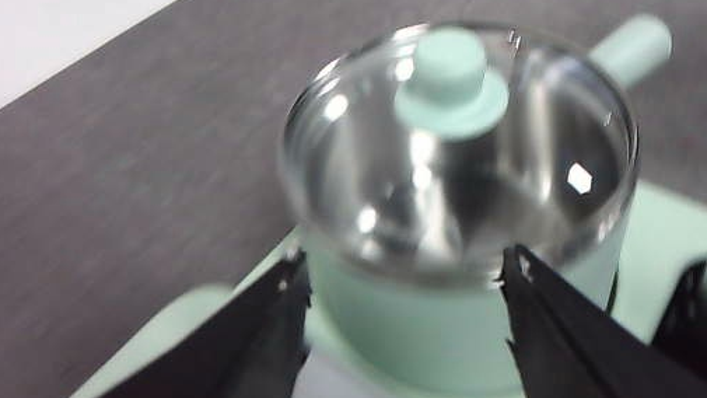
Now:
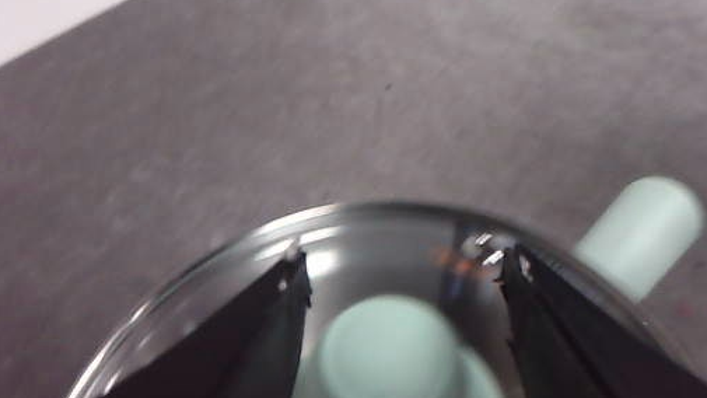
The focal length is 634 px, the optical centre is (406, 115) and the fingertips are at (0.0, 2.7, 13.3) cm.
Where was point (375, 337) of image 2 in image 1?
[444, 47]
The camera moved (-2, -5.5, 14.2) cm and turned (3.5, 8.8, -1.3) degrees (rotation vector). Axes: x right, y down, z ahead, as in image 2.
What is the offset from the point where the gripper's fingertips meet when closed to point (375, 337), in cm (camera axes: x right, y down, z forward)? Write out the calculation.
In image 1: (444, 47)
Lens distortion: small
With the camera's turn undone = (444, 47) rotated by (-3.5, -8.8, 1.3) degrees = (348, 86)
Shift in y = 86 - 337 = -251 px
Pixels from centre = 86 - 115 = -29 px
Depth = (focal length * move down - pixels from centre * move ahead) / shift = (634 * (-5.5) - (-29) * 14.2) / (-251) = (-3487 - (-411.8)) / (-251) = -3075.2 / (-251) = 12.3 cm
Right of the camera = (x - centre x) * depth / focal length = (375 - 406) * 12.3 / 634 = -0.6 cm
Down from the camera = (y - centre y) * depth / focal length = (337 - 115) * 12.3 / 634 = 4.3 cm
From the fingertips = (right, down, depth) - fingertips = (-0.6, 4.3, 12.3) - (0.0, 2.7, 13.3) = (-0.6, 1.6, -1.0) cm
If I closed now, would that point be between the fingertips? maybe
